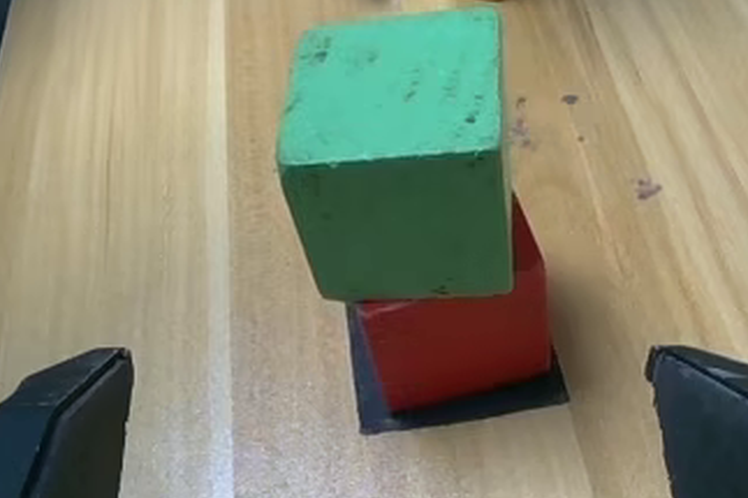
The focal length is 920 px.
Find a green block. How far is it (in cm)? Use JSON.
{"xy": [392, 170], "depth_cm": 16.5}
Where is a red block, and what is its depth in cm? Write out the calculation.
Pixel: (438, 350)
Opposite edges: (366, 341), (546, 281)
Span in the image = √((546 − 366)² + (341 − 281)²) = 190 px
True span ≈ 4.1 cm
Distance = focal length × true span ÷ span in the image = 920 × 4.1 ÷ 190 = 19.9 cm
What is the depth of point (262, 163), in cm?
28.8
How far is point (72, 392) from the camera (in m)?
0.110
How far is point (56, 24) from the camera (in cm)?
36.3
